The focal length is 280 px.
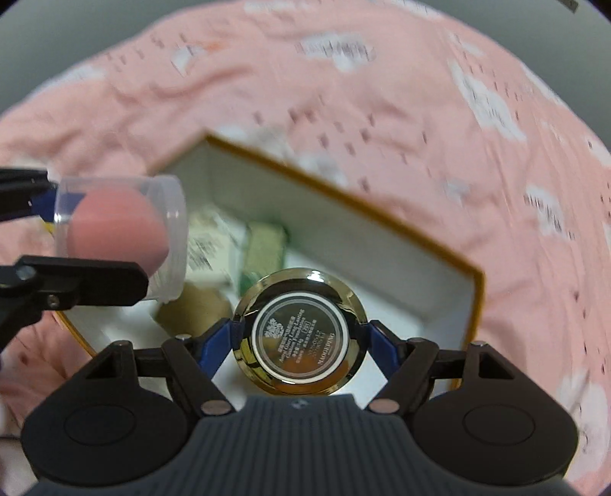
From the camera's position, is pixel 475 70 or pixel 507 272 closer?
pixel 507 272

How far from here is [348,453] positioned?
0.041 metres

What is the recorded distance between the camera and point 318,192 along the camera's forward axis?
24.5cm

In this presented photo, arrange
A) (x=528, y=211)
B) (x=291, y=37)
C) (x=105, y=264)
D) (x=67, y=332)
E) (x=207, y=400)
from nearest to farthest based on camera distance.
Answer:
(x=207, y=400), (x=105, y=264), (x=67, y=332), (x=528, y=211), (x=291, y=37)

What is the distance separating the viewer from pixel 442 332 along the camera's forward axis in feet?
0.780

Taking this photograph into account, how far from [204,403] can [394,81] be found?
1.694 ft

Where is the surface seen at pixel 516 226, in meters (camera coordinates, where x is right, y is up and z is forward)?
(0.342, 0.048, 0.360)

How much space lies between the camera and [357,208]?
236 mm

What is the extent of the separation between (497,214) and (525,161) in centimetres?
22.8

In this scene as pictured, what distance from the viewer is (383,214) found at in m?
0.227

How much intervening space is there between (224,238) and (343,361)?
20.4 cm

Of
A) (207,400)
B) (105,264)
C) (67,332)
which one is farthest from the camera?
(67,332)

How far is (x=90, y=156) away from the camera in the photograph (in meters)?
0.307

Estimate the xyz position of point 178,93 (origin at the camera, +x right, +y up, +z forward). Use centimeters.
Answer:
(-19.2, 25.8, 36.7)

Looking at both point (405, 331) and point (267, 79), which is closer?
point (405, 331)

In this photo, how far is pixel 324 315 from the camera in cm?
12.8

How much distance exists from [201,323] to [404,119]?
0.397 m

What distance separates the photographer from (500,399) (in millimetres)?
51

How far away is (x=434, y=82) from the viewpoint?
0.405m

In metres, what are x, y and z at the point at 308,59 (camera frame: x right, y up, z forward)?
(0.015, 0.378, 0.453)

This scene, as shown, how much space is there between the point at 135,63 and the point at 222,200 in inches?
14.67

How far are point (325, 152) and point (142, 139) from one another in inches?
10.28

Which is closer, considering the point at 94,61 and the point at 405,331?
the point at 405,331
